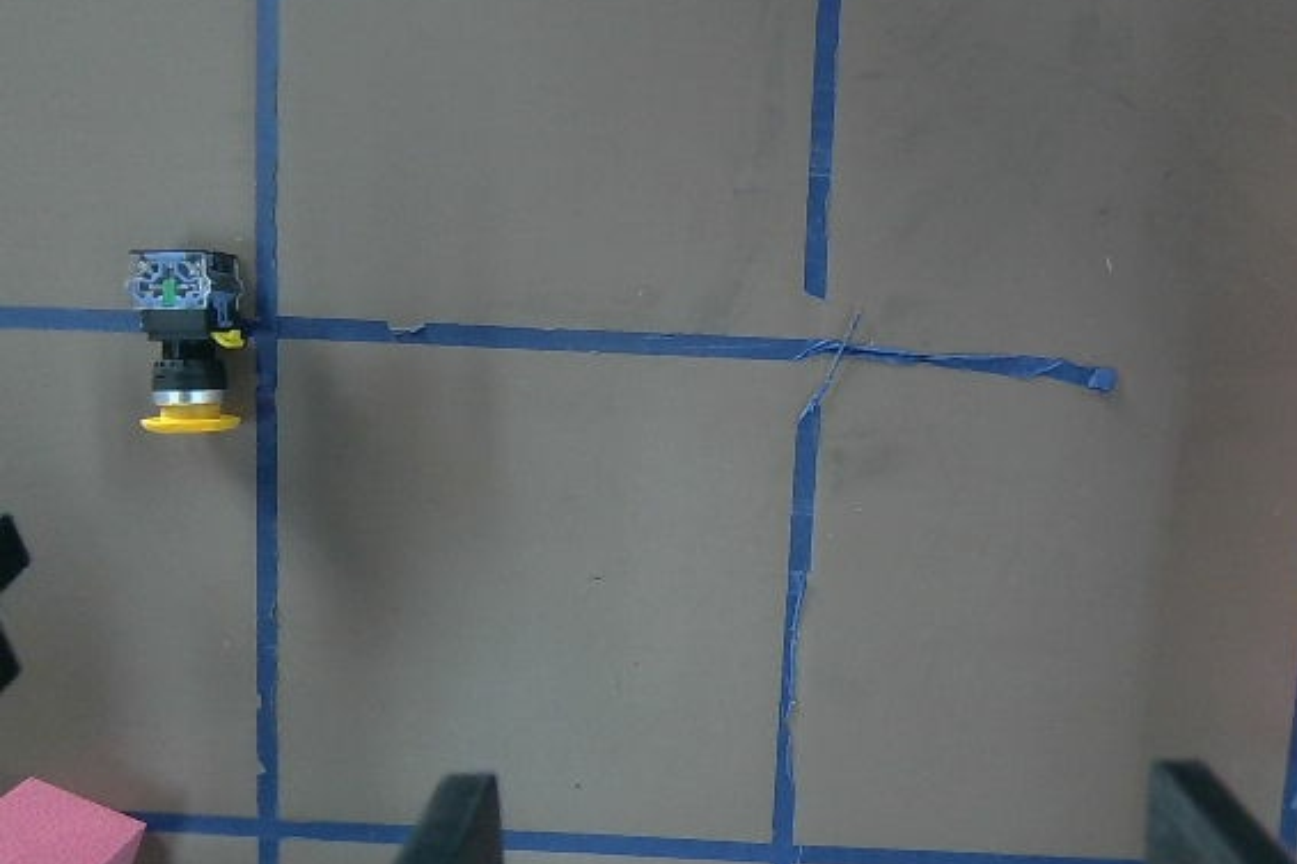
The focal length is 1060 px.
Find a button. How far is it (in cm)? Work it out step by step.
Pixel: (182, 338)
Edge pixels: (183, 251), (197, 434)
Apparent size = sqrt((197 - 183)**2 + (434 - 251)**2) = 184 px
Real size ~ 7.7 cm
Depth = focal length * real size / apparent size = 1060 * 7.7 / 184 = 44.4 cm
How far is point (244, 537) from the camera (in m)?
0.484
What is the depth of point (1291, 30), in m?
0.449
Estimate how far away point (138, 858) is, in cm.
50.3
